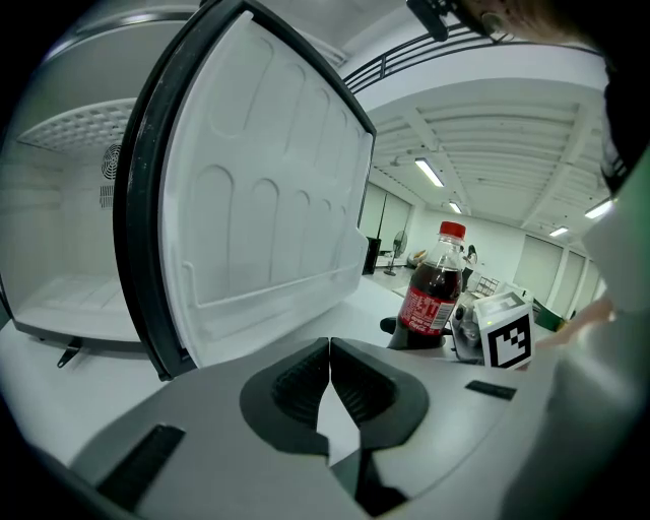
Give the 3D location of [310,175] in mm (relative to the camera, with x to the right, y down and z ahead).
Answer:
(-26, -134, 218)

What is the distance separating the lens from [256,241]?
18.1 cm

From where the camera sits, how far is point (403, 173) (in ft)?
11.474

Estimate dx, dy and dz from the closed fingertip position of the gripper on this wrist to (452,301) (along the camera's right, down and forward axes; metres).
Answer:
(0.126, -0.011, 0.025)

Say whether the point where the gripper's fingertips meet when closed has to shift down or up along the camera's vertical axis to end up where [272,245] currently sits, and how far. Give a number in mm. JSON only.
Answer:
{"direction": "up", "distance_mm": 76}

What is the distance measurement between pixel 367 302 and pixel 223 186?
46.4 centimetres

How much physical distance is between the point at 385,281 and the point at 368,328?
4073mm

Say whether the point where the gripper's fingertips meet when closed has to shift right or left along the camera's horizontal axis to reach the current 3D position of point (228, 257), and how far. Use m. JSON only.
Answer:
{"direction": "left", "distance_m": 0.118}

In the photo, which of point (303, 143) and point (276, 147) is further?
point (303, 143)

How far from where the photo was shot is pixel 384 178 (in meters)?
4.038

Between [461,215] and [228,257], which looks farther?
[461,215]

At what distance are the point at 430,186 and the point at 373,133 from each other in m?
4.871

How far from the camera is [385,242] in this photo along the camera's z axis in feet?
17.435

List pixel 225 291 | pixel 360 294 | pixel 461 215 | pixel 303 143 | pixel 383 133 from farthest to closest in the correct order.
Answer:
pixel 461 215, pixel 383 133, pixel 360 294, pixel 303 143, pixel 225 291

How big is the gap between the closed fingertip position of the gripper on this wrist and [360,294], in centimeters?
43.0

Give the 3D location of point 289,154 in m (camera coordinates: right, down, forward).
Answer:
(-0.050, -0.143, 0.178)

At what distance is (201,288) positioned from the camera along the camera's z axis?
5.14 inches

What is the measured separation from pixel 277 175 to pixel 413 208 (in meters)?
6.598

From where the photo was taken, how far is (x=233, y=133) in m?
0.113

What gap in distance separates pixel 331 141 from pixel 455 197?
5670mm

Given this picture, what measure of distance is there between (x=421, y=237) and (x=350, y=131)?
7.010 metres

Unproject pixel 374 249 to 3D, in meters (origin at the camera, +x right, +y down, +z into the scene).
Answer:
(1.357, -0.352, 4.313)

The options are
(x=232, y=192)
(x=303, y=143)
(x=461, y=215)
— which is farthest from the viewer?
(x=461, y=215)

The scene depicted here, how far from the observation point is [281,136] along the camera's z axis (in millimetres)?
159

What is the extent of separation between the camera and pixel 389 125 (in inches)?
71.62

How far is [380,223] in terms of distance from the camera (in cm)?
481.9
